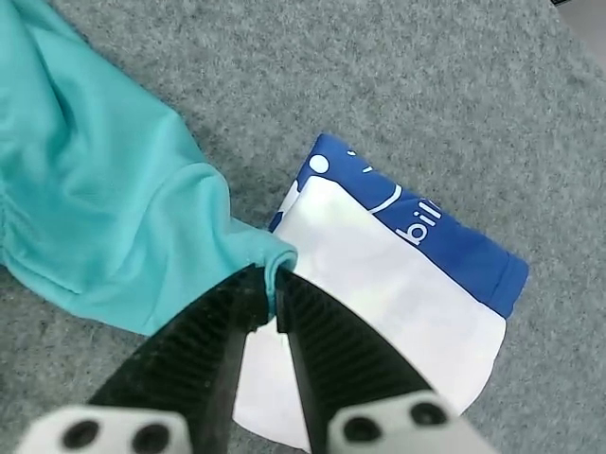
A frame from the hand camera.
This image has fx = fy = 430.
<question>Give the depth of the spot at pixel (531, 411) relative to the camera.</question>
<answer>Approx. 13.7 inches</answer>
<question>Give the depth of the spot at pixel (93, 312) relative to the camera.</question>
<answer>Approx. 7.9 inches</answer>
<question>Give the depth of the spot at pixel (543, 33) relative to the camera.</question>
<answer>Approx. 12.2 inches</answer>
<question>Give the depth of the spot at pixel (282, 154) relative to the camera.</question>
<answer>Approx. 10.2 inches</answer>
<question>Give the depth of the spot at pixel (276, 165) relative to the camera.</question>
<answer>Approx. 10.2 inches</answer>
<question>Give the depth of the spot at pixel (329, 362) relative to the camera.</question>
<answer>Approx. 3.8 inches</answer>
